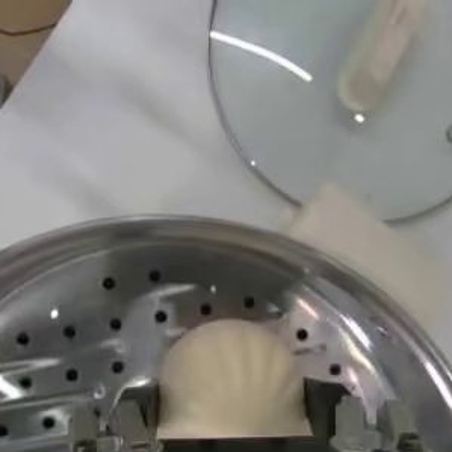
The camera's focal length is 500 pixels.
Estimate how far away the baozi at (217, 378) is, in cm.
23.2
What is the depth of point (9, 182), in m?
0.40
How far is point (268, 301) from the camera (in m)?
0.29
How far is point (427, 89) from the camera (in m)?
0.43
